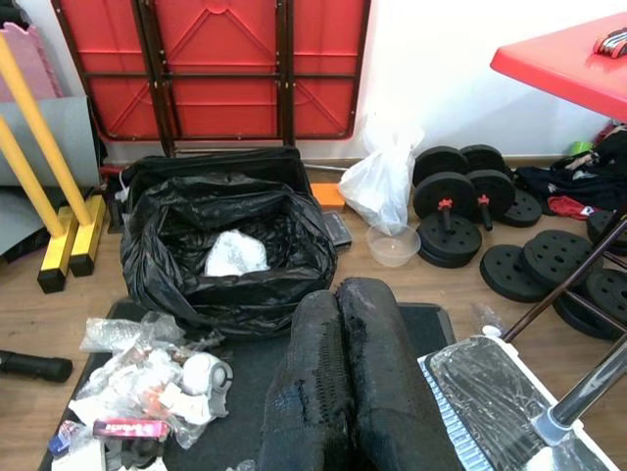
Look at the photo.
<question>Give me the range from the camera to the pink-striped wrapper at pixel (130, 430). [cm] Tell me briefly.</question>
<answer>The pink-striped wrapper at pixel (130, 430) lies at roughly 74.8 cm from the camera.</answer>
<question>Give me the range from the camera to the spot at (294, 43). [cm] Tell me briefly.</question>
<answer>The spot at (294, 43) lies at roughly 115.5 cm from the camera.</answer>
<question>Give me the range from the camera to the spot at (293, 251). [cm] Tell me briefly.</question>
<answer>The spot at (293, 251) lies at roughly 105.1 cm from the camera.</answer>
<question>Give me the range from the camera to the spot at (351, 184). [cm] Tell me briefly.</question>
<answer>The spot at (351, 184) lies at roughly 134.5 cm from the camera.</answer>
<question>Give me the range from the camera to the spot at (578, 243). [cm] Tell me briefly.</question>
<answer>The spot at (578, 243) lies at roughly 126.5 cm from the camera.</answer>
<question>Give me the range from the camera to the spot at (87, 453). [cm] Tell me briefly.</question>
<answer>The spot at (87, 453) lies at roughly 78.1 cm from the camera.</answer>
